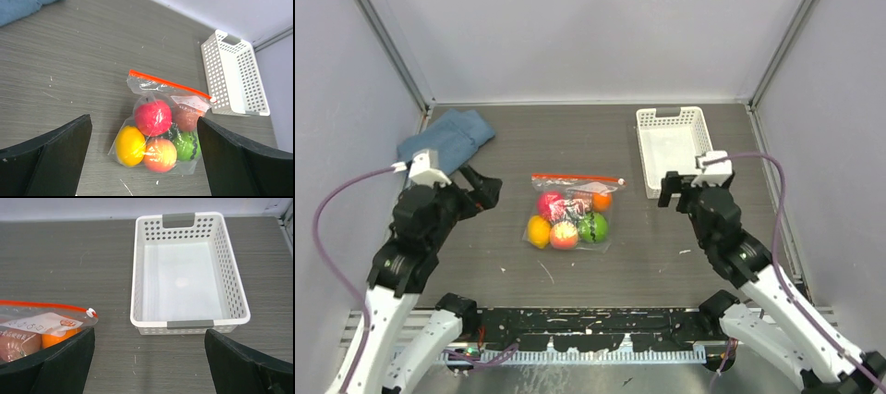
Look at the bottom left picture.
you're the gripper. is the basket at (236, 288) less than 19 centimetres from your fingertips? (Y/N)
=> N
